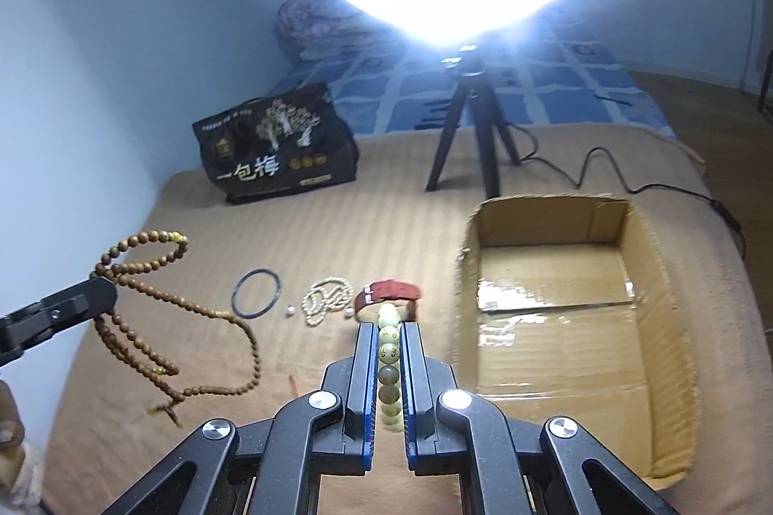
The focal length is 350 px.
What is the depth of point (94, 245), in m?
0.48
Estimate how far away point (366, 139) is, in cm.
55.7
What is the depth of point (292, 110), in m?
0.43
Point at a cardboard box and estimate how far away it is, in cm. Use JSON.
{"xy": [571, 322], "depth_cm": 27.4}
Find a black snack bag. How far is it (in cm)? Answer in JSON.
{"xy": [287, 142], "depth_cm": 46.2}
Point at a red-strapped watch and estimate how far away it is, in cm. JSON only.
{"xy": [393, 292], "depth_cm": 29.2}
